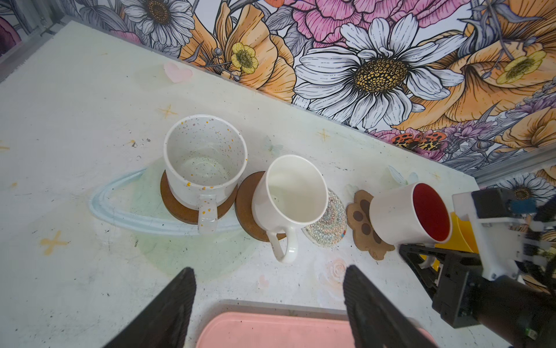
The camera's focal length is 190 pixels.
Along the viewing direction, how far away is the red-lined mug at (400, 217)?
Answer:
29.7 cm
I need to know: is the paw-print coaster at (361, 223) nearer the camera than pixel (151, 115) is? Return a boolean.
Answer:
False
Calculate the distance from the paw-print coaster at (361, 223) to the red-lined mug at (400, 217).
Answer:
8.9 cm
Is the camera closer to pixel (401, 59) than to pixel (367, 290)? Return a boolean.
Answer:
False
